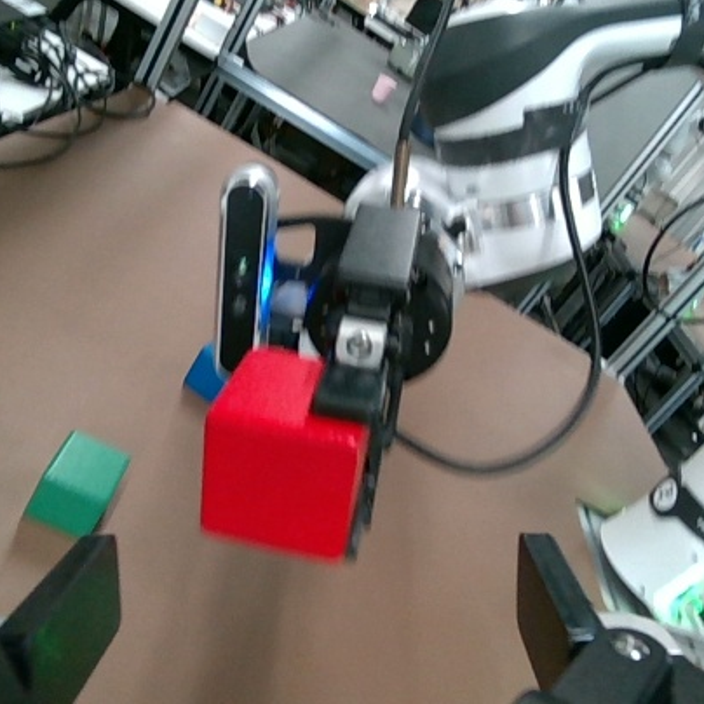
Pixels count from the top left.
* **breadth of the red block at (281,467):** 66 mm
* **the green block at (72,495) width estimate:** 50 mm
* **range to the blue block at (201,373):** 714 mm
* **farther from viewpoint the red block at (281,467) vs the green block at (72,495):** the green block
